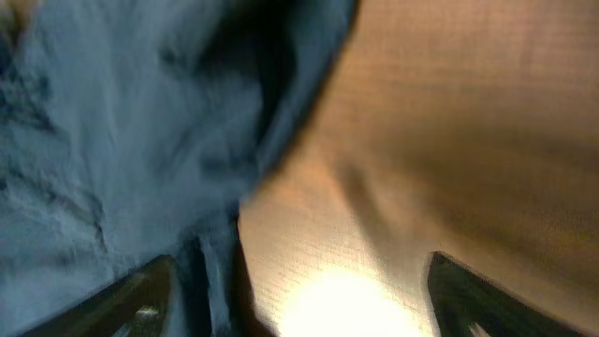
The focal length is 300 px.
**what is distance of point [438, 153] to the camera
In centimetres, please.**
13.9 cm

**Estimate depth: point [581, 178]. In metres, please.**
0.115 m

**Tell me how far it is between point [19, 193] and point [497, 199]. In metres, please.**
0.403 m

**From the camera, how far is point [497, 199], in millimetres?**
126 mm

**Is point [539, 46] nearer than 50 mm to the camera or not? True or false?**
false

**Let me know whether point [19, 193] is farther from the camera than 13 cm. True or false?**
true

